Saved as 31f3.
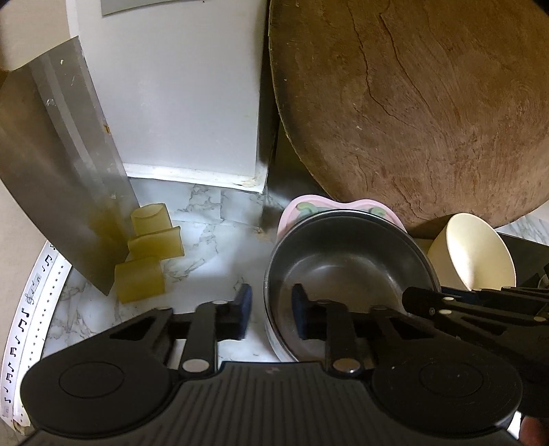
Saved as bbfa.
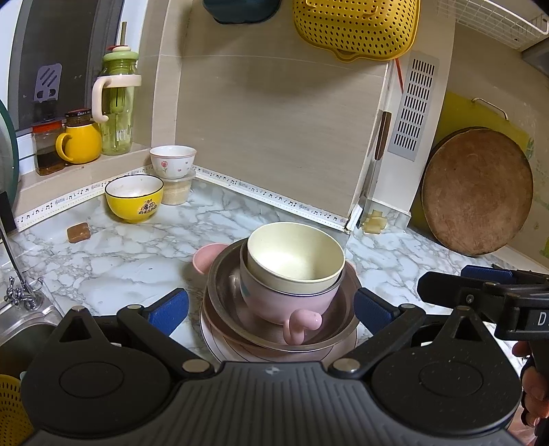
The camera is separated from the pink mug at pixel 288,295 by 25.0 centimeters.
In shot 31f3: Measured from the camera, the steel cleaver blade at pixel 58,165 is 12.2 centimeters away.
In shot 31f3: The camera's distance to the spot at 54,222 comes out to 12.9 centimeters.
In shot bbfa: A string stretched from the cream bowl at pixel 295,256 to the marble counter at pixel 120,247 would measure 32.3 centimeters.
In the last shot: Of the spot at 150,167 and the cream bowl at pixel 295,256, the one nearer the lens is the cream bowl at pixel 295,256.
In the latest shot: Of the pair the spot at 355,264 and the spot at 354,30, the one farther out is the spot at 355,264.
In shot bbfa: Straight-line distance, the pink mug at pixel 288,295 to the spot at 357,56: 41.0 centimeters.
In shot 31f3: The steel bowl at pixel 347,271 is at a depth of 19.5 centimeters.
